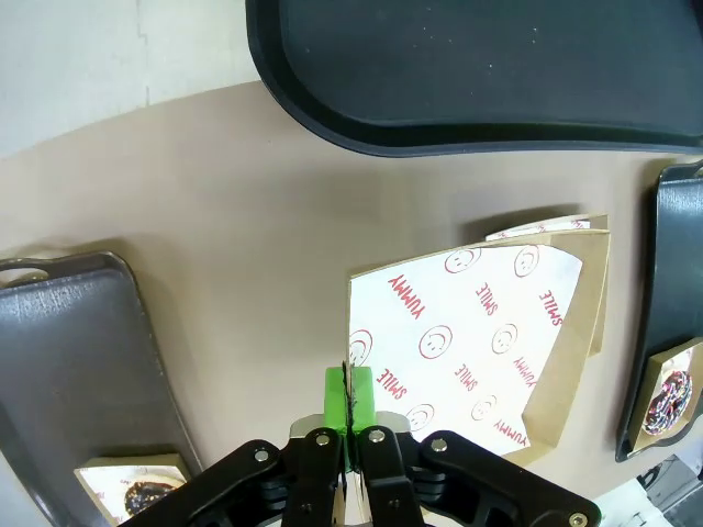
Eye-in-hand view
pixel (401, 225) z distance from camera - 0.313 meters
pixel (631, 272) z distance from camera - 0.354 meters
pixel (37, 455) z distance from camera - 0.332 meters
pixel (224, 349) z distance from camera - 0.324 meters
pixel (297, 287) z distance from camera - 0.316 meters
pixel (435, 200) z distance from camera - 0.311 meters
